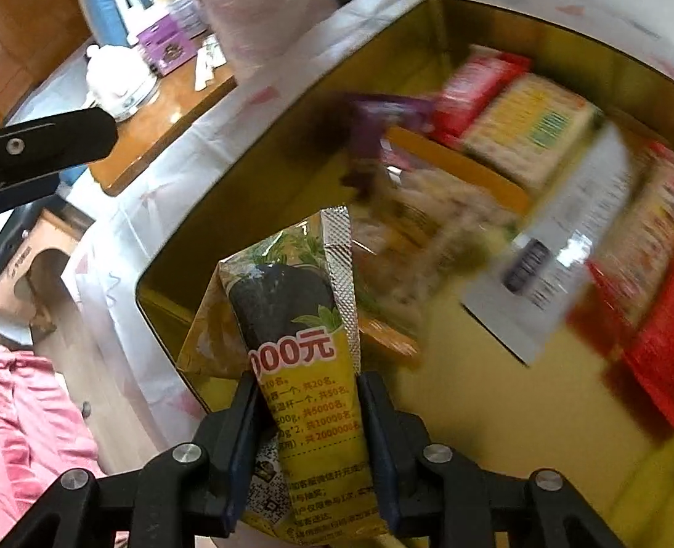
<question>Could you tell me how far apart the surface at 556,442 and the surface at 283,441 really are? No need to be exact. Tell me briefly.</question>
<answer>approx 12 centimetres</answer>
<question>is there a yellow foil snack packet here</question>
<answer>Yes.</answer>
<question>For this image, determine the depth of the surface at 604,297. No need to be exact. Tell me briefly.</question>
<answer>Approximately 14 centimetres.</answer>
